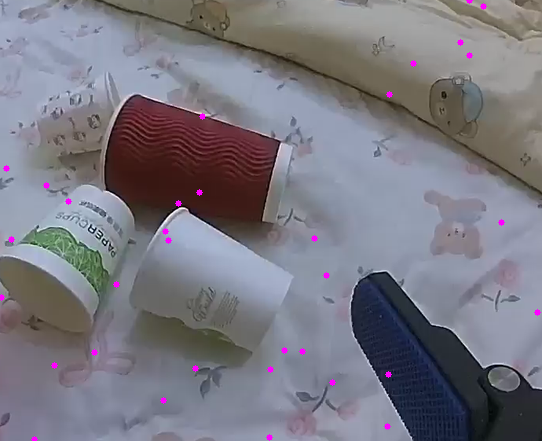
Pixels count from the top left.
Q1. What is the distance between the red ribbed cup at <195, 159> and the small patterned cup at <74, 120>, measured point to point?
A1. Around 12.5cm.

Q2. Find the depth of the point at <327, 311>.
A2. Around 31.0cm.

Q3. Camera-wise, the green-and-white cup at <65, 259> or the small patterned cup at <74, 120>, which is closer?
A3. The green-and-white cup.

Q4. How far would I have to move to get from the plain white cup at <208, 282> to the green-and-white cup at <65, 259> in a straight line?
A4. Around 8.3cm.

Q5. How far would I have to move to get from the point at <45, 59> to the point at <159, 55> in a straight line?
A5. Around 13.9cm.

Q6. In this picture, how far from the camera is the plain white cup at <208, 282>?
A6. Around 26.3cm.

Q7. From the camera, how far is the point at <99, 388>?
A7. Around 26.8cm.

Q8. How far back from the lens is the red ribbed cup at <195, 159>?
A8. Around 32.2cm.

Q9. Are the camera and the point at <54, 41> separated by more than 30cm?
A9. Yep.

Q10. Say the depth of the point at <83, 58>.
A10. Around 49.9cm.

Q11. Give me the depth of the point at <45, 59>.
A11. Around 49.5cm.

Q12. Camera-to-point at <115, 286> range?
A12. Around 31.3cm.

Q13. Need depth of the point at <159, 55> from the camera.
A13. Around 50.2cm.

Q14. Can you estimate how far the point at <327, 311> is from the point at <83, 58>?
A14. Around 39.6cm.

